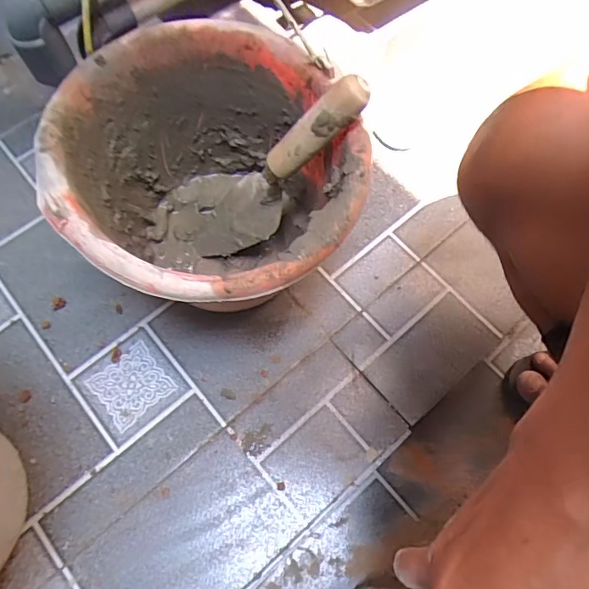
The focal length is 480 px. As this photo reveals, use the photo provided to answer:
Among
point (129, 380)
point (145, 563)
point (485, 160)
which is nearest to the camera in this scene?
point (485, 160)

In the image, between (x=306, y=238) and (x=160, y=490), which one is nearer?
(x=306, y=238)

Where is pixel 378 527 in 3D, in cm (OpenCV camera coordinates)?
(9.6, 26.6, 54.5)

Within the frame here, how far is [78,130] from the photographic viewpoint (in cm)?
44.4

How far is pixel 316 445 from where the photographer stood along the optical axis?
50.5 cm

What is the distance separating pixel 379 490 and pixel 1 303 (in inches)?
19.59

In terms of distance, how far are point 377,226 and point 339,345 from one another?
16.6cm

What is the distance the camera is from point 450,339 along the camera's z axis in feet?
1.82

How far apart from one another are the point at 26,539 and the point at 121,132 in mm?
419

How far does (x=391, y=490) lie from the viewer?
1.847ft

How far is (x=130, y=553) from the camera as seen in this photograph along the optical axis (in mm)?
465

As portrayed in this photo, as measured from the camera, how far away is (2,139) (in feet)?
2.15

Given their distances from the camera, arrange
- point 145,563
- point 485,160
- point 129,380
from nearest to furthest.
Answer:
point 485,160 → point 145,563 → point 129,380

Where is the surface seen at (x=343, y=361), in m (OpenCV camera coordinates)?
(0.055, 0.075, 0.541)

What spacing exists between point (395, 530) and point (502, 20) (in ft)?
2.88

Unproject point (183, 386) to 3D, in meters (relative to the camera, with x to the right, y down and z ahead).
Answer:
(-0.122, 0.102, 0.528)

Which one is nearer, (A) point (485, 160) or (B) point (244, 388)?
(A) point (485, 160)

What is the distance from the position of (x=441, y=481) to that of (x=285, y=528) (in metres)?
0.20

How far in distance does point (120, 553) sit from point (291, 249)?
0.34 m

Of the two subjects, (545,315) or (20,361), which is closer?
(545,315)

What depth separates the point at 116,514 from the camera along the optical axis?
477 mm

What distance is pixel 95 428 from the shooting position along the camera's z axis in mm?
511

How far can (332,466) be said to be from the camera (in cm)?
49.9
